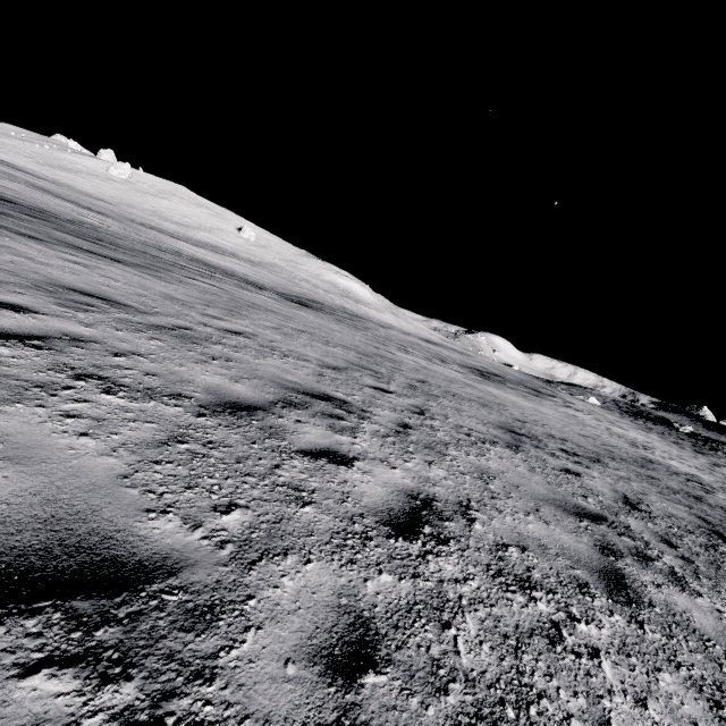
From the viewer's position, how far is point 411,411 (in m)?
6.91

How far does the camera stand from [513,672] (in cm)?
198

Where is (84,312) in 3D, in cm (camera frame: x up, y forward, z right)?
(70, 502, -385)

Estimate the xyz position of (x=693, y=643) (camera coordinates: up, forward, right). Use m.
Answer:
(-2.29, 2.96, 2.69)

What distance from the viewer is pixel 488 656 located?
202 cm

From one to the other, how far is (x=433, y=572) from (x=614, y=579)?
7.37 ft

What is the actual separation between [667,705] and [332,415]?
12.4 ft

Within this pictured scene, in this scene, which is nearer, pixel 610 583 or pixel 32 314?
pixel 610 583

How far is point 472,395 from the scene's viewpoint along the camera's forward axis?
12773 millimetres

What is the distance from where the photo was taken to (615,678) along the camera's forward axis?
2.23 m

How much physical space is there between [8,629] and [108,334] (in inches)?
158

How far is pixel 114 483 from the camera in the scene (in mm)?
2172

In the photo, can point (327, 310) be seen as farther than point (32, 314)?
Yes

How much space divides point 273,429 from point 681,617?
164 inches

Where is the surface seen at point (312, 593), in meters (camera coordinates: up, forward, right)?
(-1.25, 1.96, -0.27)

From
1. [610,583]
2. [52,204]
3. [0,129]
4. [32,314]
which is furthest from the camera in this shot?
[0,129]

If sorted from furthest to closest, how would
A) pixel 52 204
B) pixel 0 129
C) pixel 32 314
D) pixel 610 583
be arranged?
pixel 0 129 → pixel 52 204 → pixel 32 314 → pixel 610 583

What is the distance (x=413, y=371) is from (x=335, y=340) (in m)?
2.94

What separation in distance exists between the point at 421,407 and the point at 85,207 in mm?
36561

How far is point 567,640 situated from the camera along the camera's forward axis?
2.41 meters

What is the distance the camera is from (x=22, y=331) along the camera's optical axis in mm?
3678

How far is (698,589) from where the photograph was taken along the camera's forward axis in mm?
4062

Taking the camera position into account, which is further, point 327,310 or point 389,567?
point 327,310
